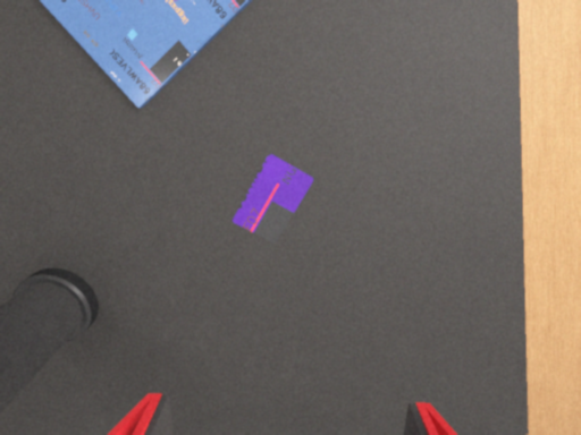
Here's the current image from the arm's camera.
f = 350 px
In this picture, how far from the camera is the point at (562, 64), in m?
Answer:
1.172 m
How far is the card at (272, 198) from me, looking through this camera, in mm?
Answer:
379 mm
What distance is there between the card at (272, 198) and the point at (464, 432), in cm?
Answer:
41.4 cm
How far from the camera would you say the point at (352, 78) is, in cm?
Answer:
34.0 cm
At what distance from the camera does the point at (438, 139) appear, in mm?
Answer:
357 mm
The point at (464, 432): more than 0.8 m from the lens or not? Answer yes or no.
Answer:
no
